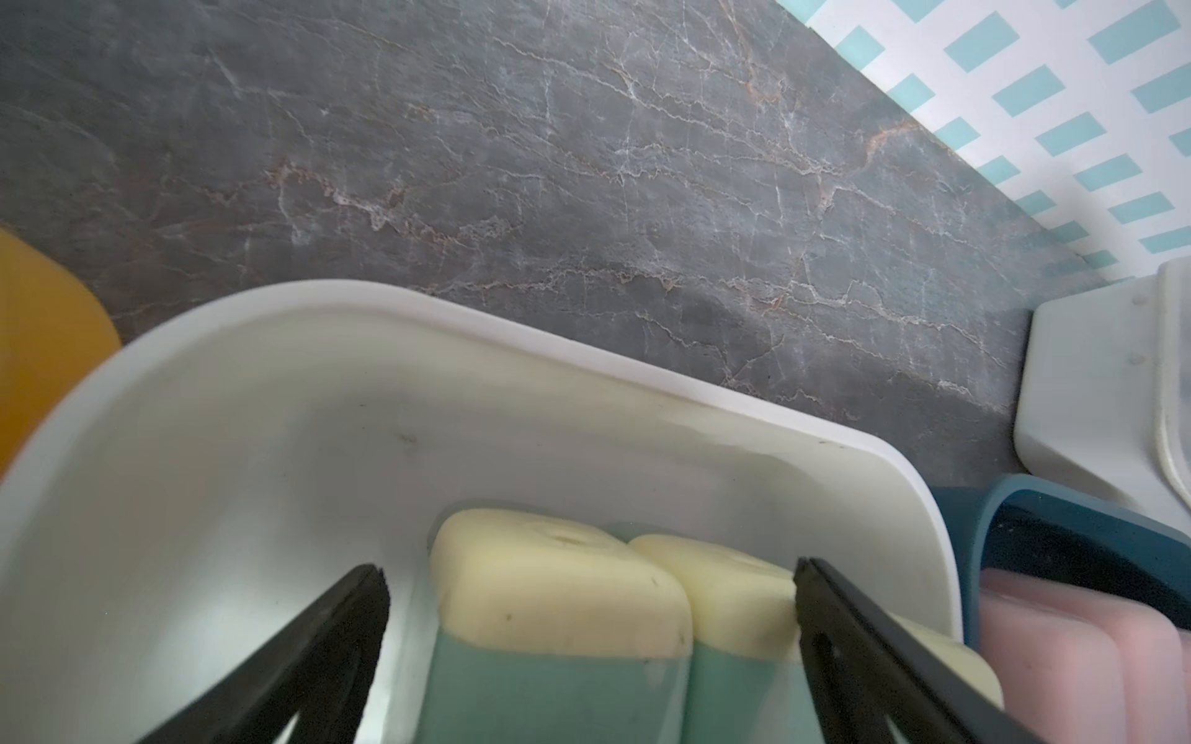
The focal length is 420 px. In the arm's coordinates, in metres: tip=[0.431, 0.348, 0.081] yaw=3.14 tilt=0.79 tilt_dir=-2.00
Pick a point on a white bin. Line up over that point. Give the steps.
White bin: pixel (267, 447)
Spot straight below the gripper: (589, 597)
Gap right in the picture ≈ -0.081 m
Gap up in the picture ≈ 0.031 m
Picture right, in the arm's axes = (cos(yaw), sin(yaw)) = (cos(3.14), sin(3.14)) = (-1.000, 0.002)
Picture up, in the arm's axes = (-sin(yaw), cos(yaw)) = (-0.002, -1.000)
Move = gap right × picture right + gap up × picture up = -0.081 × (-1.000, 0.002) + 0.031 × (-0.002, -1.000) = (0.081, -0.031) m
New position = tip + move = (0.431, 0.348) + (0.081, -0.031) = (0.512, 0.317) m
Length of the move = √(0.081² + (-0.031)²) = 0.087 m
Lined up before the move (within 0.02 m)? 0.087 ≥ 0.02, so no
